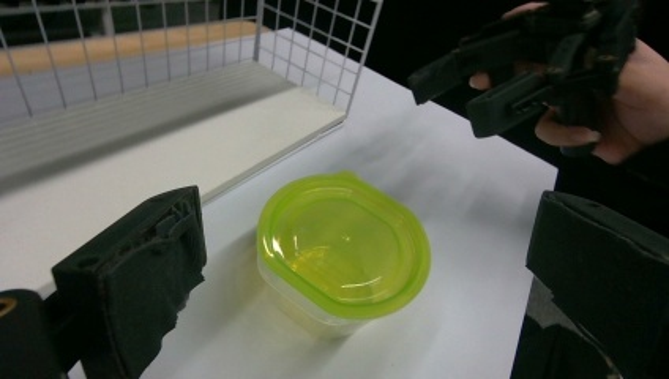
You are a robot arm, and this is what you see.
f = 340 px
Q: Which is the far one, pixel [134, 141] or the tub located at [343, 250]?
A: pixel [134, 141]
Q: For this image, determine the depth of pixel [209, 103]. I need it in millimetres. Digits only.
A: 352
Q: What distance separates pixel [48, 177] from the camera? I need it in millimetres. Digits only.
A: 236
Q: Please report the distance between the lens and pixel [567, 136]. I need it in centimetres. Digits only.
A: 25.2
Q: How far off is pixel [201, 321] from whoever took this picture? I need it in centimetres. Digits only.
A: 20.6
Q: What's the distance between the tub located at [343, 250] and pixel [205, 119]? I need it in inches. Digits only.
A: 7.9
